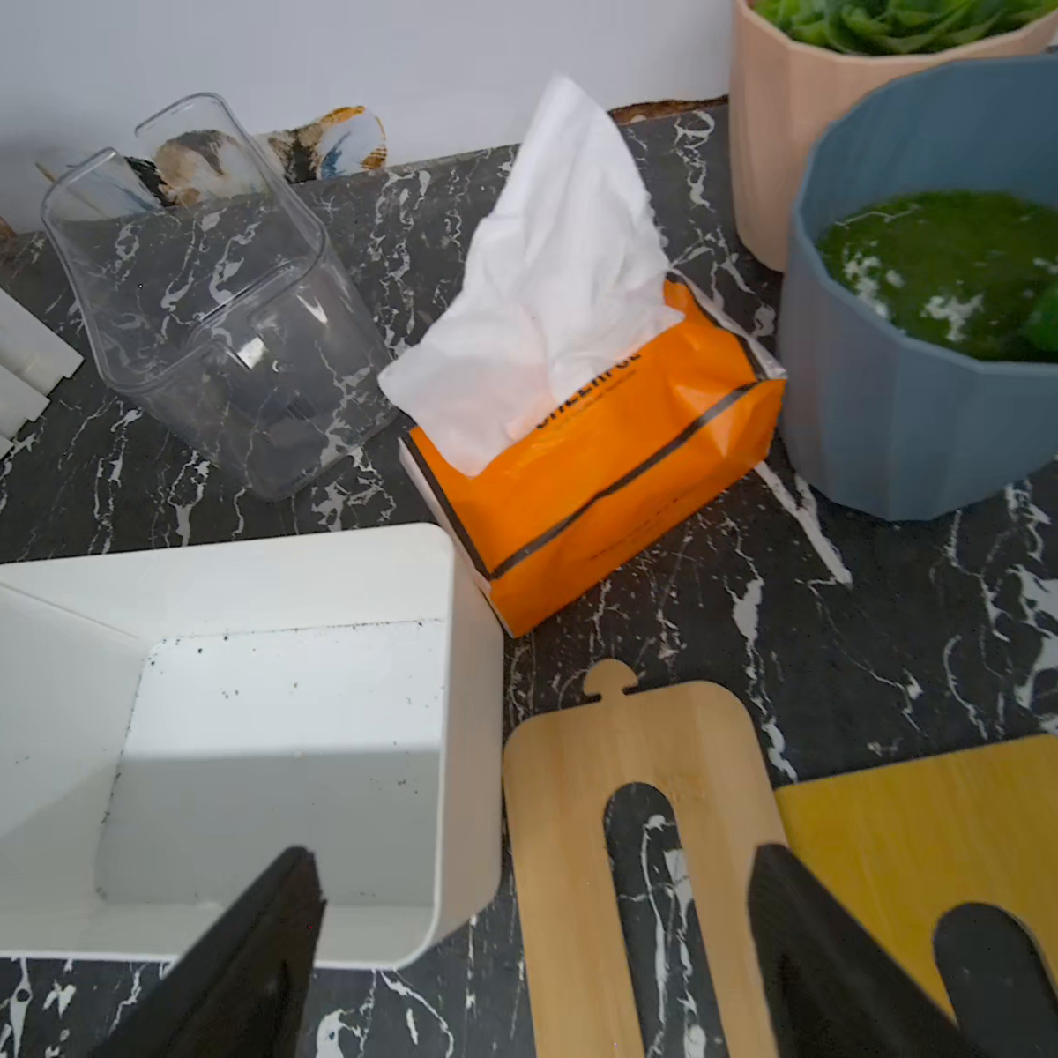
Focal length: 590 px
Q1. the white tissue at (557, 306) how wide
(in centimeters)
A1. Just about 7.9 cm.

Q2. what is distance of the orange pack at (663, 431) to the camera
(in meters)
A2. 0.243 m or so.

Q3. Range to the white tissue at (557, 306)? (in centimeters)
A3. The white tissue at (557, 306) sits about 23.4 cm away.

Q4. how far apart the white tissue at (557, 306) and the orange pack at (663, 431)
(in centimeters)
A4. approx 6.3 cm

